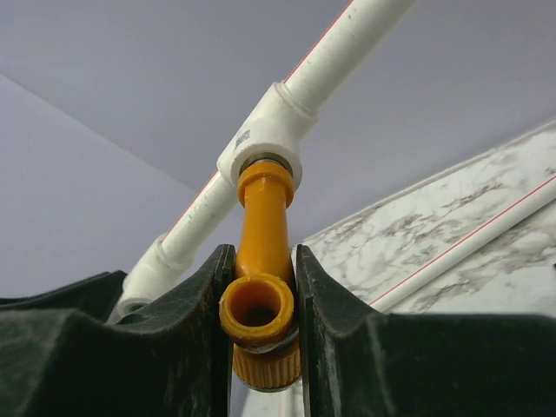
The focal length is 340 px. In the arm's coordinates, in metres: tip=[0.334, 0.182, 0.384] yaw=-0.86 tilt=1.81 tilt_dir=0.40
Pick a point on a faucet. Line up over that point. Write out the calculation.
Faucet: at (261, 221)
Going straight down, the gripper lands: below the image
Offset right in the image: about 0.015 m
Offset up in the image: about -0.005 m (measured parallel to the ground, though from here the point appears above the landing spot)
Image right, in the arm's axes = (cos(yaw), sin(yaw)) = (cos(-0.86), sin(-0.86)) = (0.652, -0.758)
Image up, in the arm's axes = (-sin(yaw), cos(yaw)) = (0.758, 0.652)
Move = offset right * image right + offset up * image up = 0.015 * (0.652, -0.758) + (-0.005) * (0.758, 0.652) = (0.006, -0.015) m
New position = tip + move = (0.334, 0.182) + (0.006, -0.015) = (0.340, 0.167) m
Distance to move = sqrt(0.006^2 + (-0.015)^2) = 0.016 m
Lined up before the move (within 0.02 m)? 0.016 < 0.02, so yes
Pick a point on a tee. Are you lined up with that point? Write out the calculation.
Tee: at (262, 144)
Going straight down, the gripper lands: below the image
Offset right in the image: about 0.028 m
Offset up in the image: about 0.039 m
Image right, in the arm's axes = (cos(yaw), sin(yaw)) = (cos(-0.86), sin(-0.86)) = (0.652, -0.758)
Image up, in the arm's axes = (-sin(yaw), cos(yaw)) = (0.758, 0.652)
Move = offset right * image right + offset up * image up = 0.028 * (0.652, -0.758) + 0.039 * (0.758, 0.652) = (0.048, 0.004) m
New position = tip + move = (0.334, 0.182) + (0.048, 0.004) = (0.382, 0.186) m
Distance to move = sqrt(0.048^2 + 0.004^2) = 0.048 m
Lined up (within 0.02 m)? 0.048 >= 0.02, so no
